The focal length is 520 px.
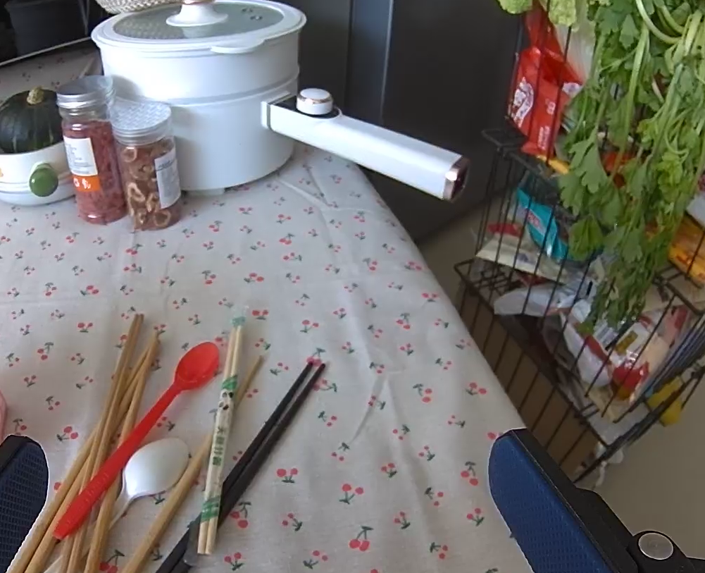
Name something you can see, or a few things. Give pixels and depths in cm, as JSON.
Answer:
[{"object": "long handle", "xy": [381, 144], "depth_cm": 47.2}, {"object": "squash", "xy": [26, 122], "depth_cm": 48.4}, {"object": "white spoon", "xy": [153, 473], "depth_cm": 30.5}, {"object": "red spoon", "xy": [146, 431], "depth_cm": 32.7}]

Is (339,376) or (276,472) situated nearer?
(276,472)

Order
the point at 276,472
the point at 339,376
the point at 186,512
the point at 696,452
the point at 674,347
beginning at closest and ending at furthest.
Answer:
1. the point at 186,512
2. the point at 276,472
3. the point at 339,376
4. the point at 674,347
5. the point at 696,452

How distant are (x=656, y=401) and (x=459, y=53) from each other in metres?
0.605

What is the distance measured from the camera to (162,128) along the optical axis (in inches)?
17.68

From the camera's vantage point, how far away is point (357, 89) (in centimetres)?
73.9

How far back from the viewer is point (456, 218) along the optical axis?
1.100 m

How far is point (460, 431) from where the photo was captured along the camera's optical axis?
363 millimetres

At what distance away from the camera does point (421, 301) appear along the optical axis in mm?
473

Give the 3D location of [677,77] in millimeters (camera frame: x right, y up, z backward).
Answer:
(214, 129, -272)

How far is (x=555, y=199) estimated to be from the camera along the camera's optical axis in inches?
19.68

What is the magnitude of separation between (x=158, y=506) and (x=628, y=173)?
1.277ft

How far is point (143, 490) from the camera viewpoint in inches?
11.67

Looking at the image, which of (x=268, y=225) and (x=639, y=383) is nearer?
(x=639, y=383)

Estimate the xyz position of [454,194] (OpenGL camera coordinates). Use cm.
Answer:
(9.4, 8.2, -46.6)

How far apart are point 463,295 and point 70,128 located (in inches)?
20.07

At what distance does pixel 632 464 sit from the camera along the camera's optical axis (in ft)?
2.358

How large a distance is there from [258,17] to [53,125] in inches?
10.35
